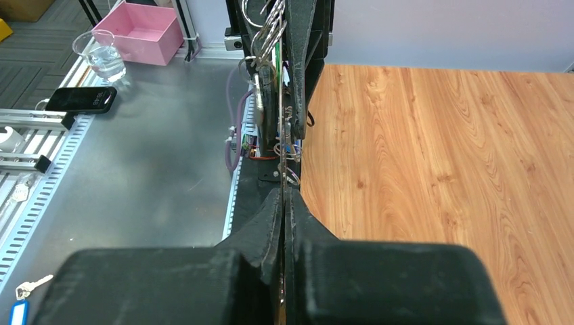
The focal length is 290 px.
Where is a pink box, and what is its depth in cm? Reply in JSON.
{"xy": [142, 25], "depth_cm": 80.8}
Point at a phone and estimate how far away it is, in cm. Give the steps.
Location: (84, 99)
Edges: (49, 100), (113, 100)
Size in the image = 113 - 49 = 64 px
Actual size ≈ 15.0 cm
Distance from the camera = focal length × actual size / size in the image = 290 × 15.0 / 64 = 68.0 cm
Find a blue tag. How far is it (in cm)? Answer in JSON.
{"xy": [20, 307], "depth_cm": 44.0}
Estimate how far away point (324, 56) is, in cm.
21.2
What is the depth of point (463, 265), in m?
0.033
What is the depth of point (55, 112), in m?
0.632
